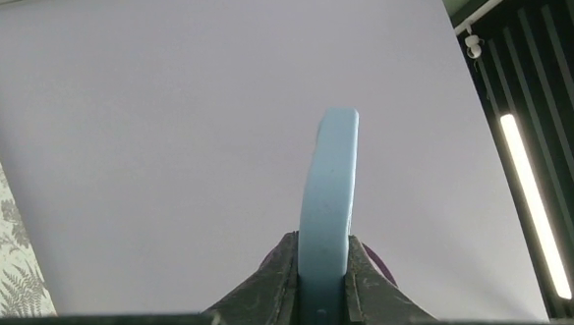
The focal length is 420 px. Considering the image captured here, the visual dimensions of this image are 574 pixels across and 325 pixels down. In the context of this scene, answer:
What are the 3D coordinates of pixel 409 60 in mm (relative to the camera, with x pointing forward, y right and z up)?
(911, 267, 222)

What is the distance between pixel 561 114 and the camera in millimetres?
2106

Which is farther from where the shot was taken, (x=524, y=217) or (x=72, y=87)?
(x=524, y=217)

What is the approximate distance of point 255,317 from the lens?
0.245ft

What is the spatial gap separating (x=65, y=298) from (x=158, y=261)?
175 mm

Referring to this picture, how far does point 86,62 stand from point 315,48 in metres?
0.446

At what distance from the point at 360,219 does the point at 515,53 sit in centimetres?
198.4

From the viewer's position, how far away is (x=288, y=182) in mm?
866

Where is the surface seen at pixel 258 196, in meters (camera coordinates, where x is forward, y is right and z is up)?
(0.858, -0.054, -0.070)

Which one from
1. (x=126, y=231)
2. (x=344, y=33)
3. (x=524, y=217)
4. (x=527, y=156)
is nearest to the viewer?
(x=126, y=231)

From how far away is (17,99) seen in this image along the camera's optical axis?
0.836 m

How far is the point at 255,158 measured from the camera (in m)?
0.865

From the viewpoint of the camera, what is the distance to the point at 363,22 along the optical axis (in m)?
0.912

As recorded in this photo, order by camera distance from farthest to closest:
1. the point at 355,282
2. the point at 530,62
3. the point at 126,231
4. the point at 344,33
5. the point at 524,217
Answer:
1. the point at 524,217
2. the point at 530,62
3. the point at 344,33
4. the point at 126,231
5. the point at 355,282

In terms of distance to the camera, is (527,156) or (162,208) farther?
(527,156)

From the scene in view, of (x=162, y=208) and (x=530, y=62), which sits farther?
(x=530, y=62)

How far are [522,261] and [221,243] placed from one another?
2.162 feet

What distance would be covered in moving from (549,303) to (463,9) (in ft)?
6.591

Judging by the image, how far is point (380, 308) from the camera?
78mm

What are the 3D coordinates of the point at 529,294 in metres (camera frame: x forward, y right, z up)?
(0.880, 0.544, -0.295)

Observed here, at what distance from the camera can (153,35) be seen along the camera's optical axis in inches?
34.37

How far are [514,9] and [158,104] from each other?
2.134 meters

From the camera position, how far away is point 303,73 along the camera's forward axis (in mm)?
891
